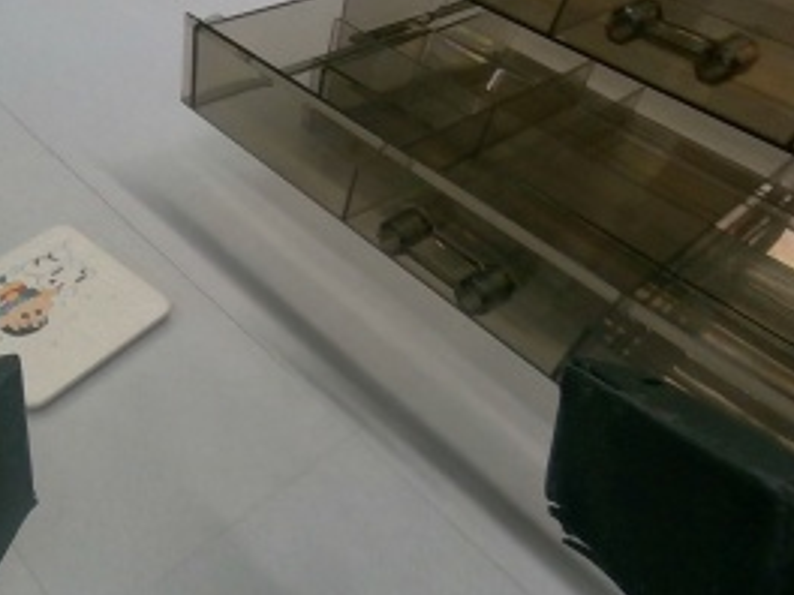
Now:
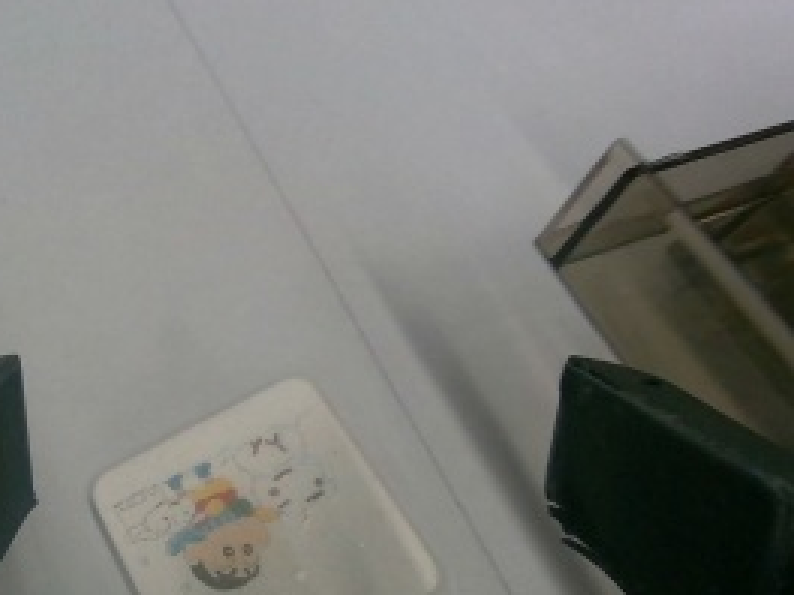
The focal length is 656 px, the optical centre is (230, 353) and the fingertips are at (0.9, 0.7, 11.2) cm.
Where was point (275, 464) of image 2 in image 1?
[51, 267]
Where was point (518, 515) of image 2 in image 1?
[221, 269]
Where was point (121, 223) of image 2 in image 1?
out of view
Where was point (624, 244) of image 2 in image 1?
[240, 92]
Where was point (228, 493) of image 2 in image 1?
[21, 287]
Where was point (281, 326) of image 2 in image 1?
[46, 202]
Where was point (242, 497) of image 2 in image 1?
[30, 287]
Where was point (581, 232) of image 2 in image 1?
[193, 76]
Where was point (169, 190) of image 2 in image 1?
out of view
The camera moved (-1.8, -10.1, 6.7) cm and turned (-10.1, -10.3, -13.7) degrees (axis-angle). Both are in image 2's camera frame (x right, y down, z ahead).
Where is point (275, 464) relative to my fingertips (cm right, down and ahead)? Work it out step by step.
Same point in image 1: (51, 267)
Lens distortion: small
With the camera's turn undone = (51, 267) rotated by (10.1, 10.3, 13.7) degrees = (207, 123)
Parallax in y = 123 − 464 = -341 px
Pixels from centre = 123 − 353 = -230 px
Depth = (focal length × move down − pixels from centre × move ahead) ÷ parallax = (656 × (-10.1) − (-230) × 6.7) ÷ (-341) = (-6625.6 − (-1541)) ÷ (-341) = -5084.6 ÷ (-341) = 14.9 cm
Right of the camera = (x − centre x) × depth ÷ focal length = (275 − 230) × 14.9 ÷ 656 = 1.0 cm
Down from the camera = (y − centre y) × depth ÷ focal length = (464 − 353) × 14.9 ÷ 656 = 2.5 cm
Offset = (right, down, depth) − fingertips = (1.0, 2.5, 14.9) − (0.9, 0.7, 11.2) = (0.1, 1.8, 3.7) cm
Between the fingers? no
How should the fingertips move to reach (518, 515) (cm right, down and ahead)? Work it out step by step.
Same point in image 1: (221, 269)
Lens distortion: small
With the camera's turn undone = (221, 269) rotated by (10.1, 10.3, 13.7) degrees = (377, 161)
Parallax in y = 161 − 515 = -354 px
Pixels from centre = 161 − 353 = -192 px
Depth = (focal length × move down − pixels from centre × move ahead) ÷ parallax = (656 × (-10.1) − (-192) × 6.7) ÷ (-354) = (-6625.6 − (-1286.4)) ÷ (-354) = -5339.2 ÷ (-354) = 15.1 cm
Right of the camera = (x − centre x) × depth ÷ focal length = (518 − 230) × 15.1 ÷ 656 = 6.6 cm
Down from the camera = (y − centre y) × depth ÷ focal length = (515 − 353) × 15.1 ÷ 656 = 3.7 cm
Offset = (right, down, depth) − fingertips = (6.6, 3.7, 15.1) − (0.9, 0.7, 11.2) = (5.7, 3.0, 3.9) cm
Between the fingers? no
